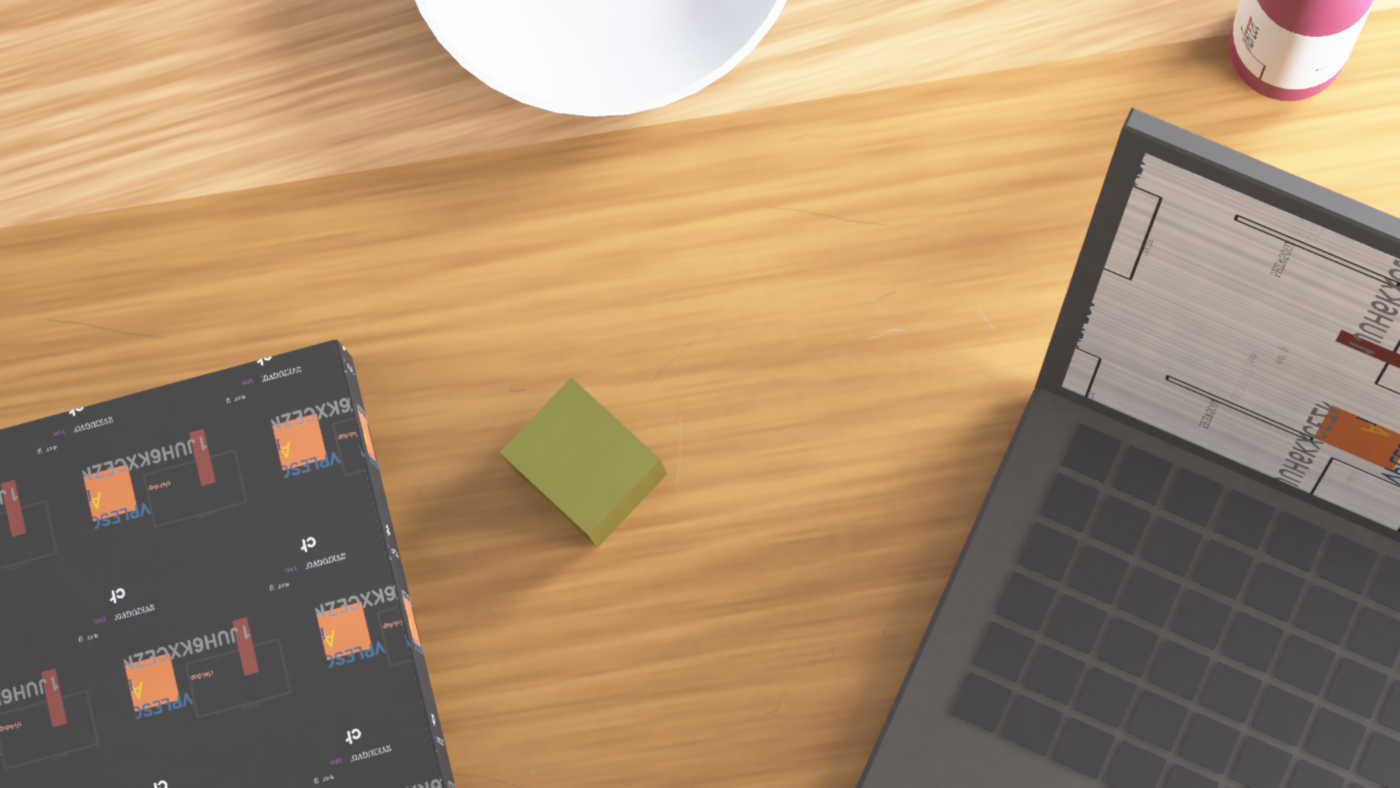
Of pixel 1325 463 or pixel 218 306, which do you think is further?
pixel 218 306

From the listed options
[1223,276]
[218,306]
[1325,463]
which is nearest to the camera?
[1223,276]

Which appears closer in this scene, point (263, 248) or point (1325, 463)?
point (1325, 463)

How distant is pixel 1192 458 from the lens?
104.6 centimetres

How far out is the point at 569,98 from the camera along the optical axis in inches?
42.26

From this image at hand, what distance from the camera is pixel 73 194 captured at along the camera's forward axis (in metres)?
1.10

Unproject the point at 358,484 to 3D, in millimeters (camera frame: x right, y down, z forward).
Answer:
(-118, 31, 1045)

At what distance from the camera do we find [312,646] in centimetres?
103.5

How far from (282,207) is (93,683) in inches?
7.36

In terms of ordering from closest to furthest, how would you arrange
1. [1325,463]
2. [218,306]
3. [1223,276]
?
[1223,276], [1325,463], [218,306]

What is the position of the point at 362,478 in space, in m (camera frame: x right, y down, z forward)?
(-0.117, 0.029, 1.046)

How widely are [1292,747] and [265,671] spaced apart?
13.83 inches

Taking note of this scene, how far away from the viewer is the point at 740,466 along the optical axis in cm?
106.8

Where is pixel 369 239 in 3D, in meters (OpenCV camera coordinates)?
(-0.120, -0.056, 1.094)

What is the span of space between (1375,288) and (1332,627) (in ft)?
0.56

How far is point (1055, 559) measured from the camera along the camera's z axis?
1041 mm

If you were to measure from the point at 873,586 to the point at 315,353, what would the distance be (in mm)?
212

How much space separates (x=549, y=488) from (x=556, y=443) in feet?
0.05

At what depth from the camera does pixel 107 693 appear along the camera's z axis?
1.04 meters

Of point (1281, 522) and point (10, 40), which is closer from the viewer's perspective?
point (1281, 522)

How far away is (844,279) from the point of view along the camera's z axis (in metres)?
1.08

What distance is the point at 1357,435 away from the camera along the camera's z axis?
98.3 centimetres

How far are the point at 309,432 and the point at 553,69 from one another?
0.16m
